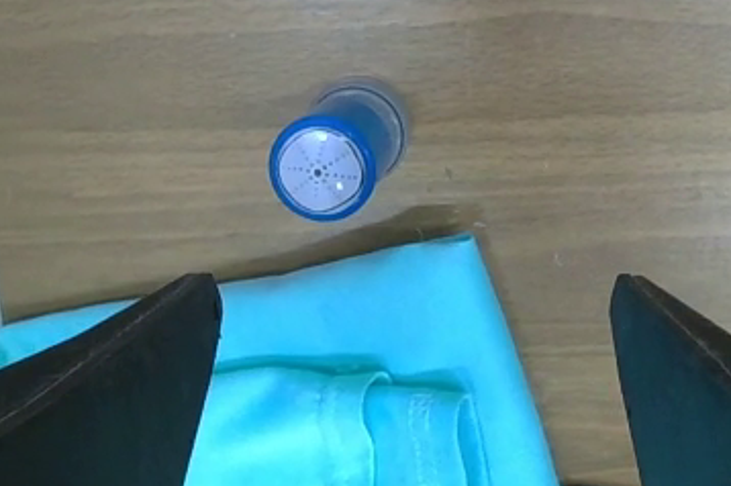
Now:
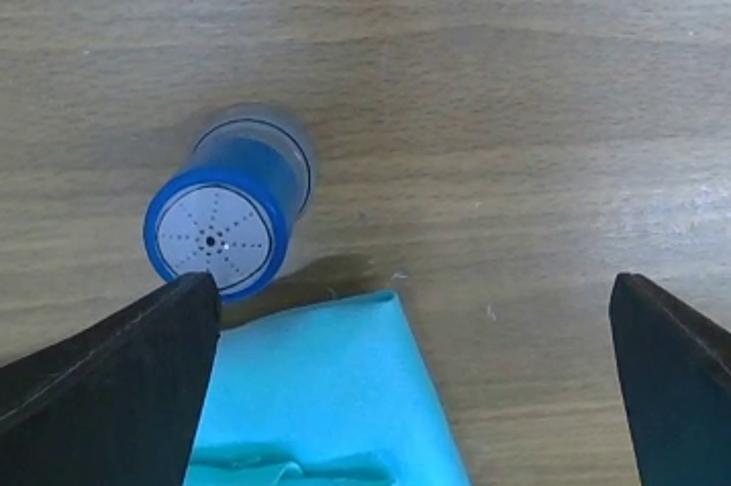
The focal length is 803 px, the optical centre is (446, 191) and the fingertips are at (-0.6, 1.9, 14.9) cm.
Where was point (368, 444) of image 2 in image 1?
[447, 361]
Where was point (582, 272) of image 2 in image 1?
[640, 227]
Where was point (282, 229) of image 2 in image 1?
[373, 166]
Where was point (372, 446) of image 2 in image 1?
[450, 363]
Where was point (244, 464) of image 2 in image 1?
[344, 371]
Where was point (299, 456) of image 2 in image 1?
[389, 367]
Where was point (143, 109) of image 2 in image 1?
[275, 80]
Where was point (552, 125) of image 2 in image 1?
[612, 97]
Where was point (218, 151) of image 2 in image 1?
[328, 106]
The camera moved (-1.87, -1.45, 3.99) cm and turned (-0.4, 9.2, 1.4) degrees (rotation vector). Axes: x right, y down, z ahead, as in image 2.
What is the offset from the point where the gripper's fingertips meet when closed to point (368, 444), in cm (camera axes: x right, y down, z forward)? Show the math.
Match in image 1: (447, 361)
Lens distortion: small
Without the rotation = (447, 361) rotated by (0.4, -9.2, -1.4) degrees = (321, 359)
Shift in y = 359 − 444 = -85 px
Pixels from centre = 359 − 191 = 168 px
Depth = (focal length × move down − pixels from centre × move ahead) / shift = (803 × (-1.45) − 168 × 3.99) / (-85) = (-1164.35 − 670.32) / (-85) = -1834.67 / (-85) = 21.6 cm
Right of the camera = (x − centre x) × depth / focal length = (368 − 446) × 21.6 / 803 = -2.1 cm
Down from the camera = (y − centre y) × depth / focal length = (444 − 191) × 21.6 / 803 = 6.8 cm
From the fingertips = (right, down, depth) − fingertips = (-2.1, 6.8, 21.6) − (-0.6, 1.9, 14.9) = (-1.5, 4.9, 6.7) cm
If I closed now, would that point be between the fingertips? no
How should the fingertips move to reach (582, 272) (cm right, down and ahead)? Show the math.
Match in image 1: (640, 227)
Lens distortion: small
Without the rotation = (640, 227) rotated by (0.4, -9.2, -1.4) degrees = (508, 217)
Shift in x = 508 − 582 = -74 px
Pixels from centre = 508 − 446 = 62 px
Depth = (focal length × move right − pixels from centre × move ahead) / shift = (803 × (-1.87) − 62 × 3.99) / (-74) = (-1501.61 − 247.38) / (-74) = -1748.99 / (-74) = 23.6 cm
Right of the camera = (x − centre x) × depth / focal length = (582 − 446) × 23.6 / 803 = 4.0 cm
Down from the camera = (y − centre y) × depth / focal length = (272 − 191) × 23.6 / 803 = 2.4 cm
From the fingertips = (right, down, depth) − fingertips = (4.0, 2.4, 23.6) − (-0.6, 1.9, 14.9) = (4.6, 0.5, 8.7) cm
If I closed now, would that point be between the fingertips? no
